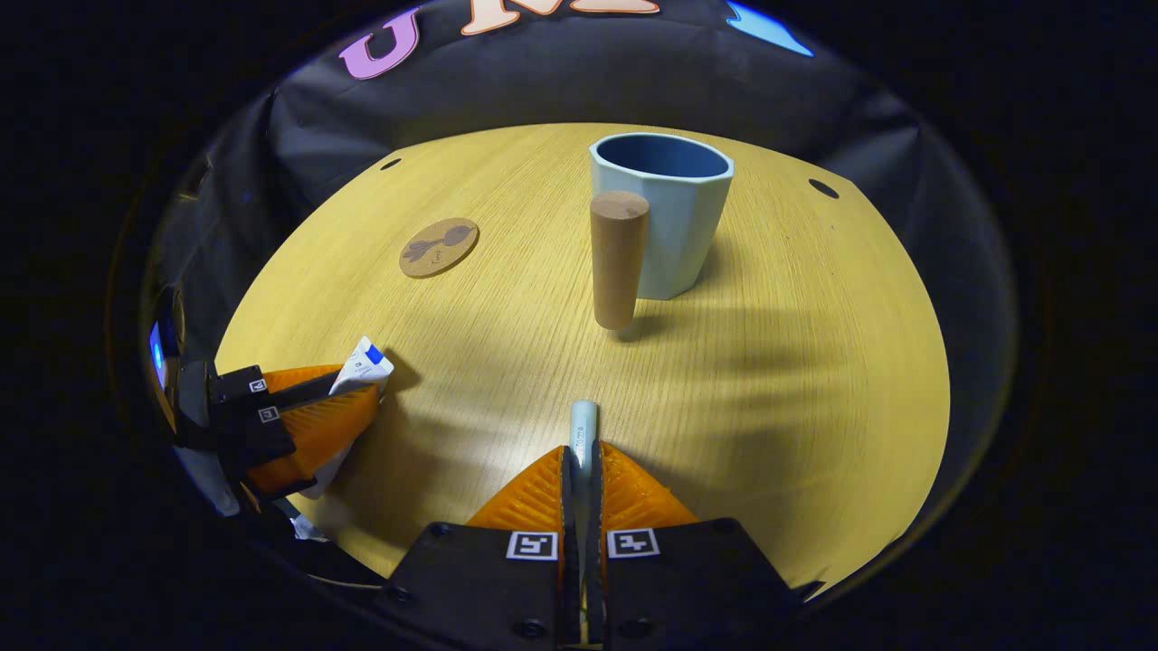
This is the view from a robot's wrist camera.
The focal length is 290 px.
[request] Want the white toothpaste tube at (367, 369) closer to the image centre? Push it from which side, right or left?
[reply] left
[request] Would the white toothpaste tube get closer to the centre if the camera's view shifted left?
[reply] yes
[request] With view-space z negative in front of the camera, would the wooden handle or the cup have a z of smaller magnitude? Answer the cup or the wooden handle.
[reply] the wooden handle
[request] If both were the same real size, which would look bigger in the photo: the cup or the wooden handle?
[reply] the wooden handle
